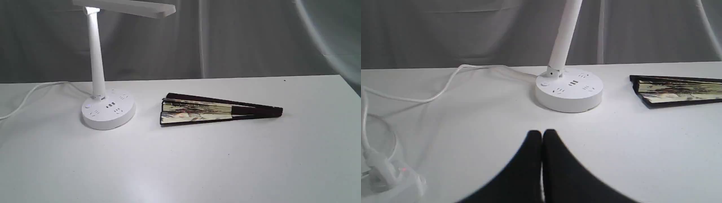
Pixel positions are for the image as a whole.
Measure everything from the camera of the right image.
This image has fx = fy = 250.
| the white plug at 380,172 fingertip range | 10 inches. |
